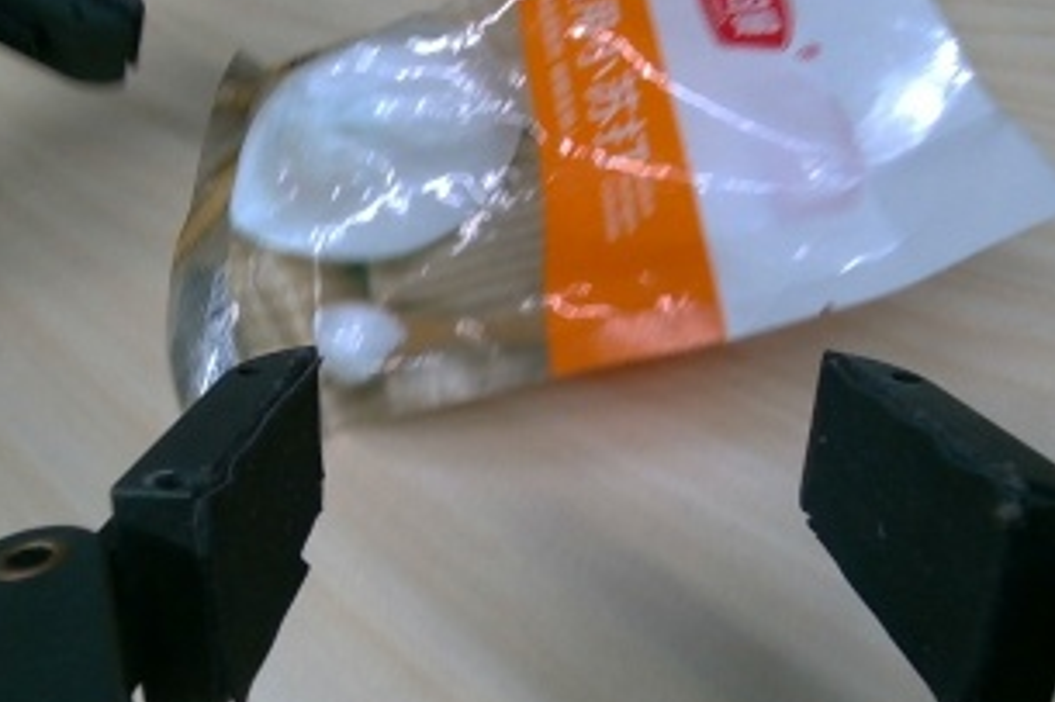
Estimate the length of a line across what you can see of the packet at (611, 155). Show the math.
Physical size ≈ 21.1 cm
Endpoints: (173, 289), (960, 49)
Size in pixels = √((960 − 173)² + (289 − 49)²) = 823 px
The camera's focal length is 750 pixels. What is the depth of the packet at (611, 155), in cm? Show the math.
Distance = focal length × physical size / size in pixels = 750 × 21.1 / 823 = 19.2 cm
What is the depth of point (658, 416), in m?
0.17
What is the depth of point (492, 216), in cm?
19.1
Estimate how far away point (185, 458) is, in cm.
7.0
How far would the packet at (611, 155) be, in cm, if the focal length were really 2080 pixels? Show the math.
Distance = focal length × physical size / size in pixels = 2080 × 21.1 / 823 = 53.3 cm
